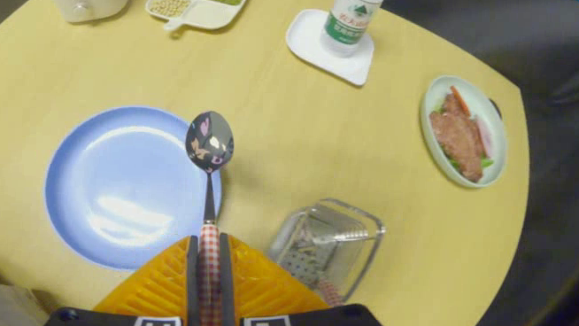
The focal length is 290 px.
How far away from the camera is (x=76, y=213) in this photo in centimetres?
26.6

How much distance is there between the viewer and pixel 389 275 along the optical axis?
1.086 feet

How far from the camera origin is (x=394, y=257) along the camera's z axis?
33.9cm

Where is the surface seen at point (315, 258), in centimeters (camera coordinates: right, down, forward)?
(3.4, 12.2, 31.0)

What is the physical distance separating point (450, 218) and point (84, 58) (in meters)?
0.62

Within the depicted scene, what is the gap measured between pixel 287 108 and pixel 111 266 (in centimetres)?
30.3

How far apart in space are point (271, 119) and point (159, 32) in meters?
0.24

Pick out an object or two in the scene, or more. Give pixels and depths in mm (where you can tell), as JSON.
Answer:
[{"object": "wire cutlery holder", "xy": [328, 243]}, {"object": "spoon", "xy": [209, 143], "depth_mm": 213}, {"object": "blue plate", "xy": [109, 185], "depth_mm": 290}, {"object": "counter", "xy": [295, 123], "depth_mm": 370}]

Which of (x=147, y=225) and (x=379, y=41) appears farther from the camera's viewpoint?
(x=379, y=41)

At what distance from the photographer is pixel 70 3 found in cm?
29.5

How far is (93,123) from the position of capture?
285mm

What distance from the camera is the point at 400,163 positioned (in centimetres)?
38.2

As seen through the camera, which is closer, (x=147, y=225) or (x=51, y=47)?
(x=147, y=225)

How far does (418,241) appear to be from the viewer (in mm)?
352

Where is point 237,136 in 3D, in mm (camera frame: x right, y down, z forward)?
(-63, -36, 349)

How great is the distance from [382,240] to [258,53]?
340mm

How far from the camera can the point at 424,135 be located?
1.308 feet
